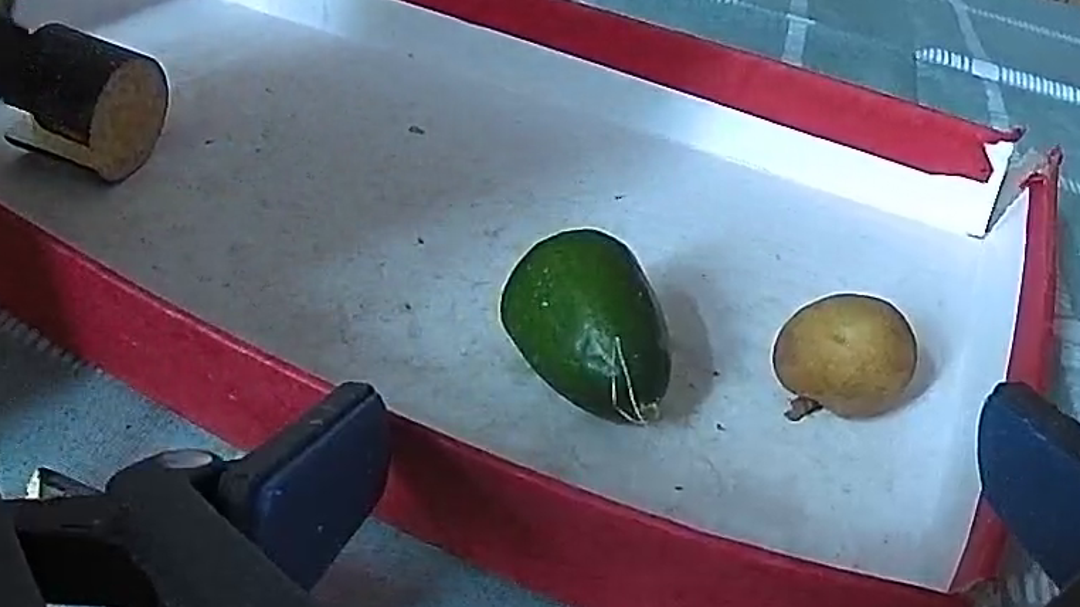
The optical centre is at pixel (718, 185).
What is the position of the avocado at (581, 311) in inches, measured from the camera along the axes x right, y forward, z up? [-0.8, 8.2, -1.3]
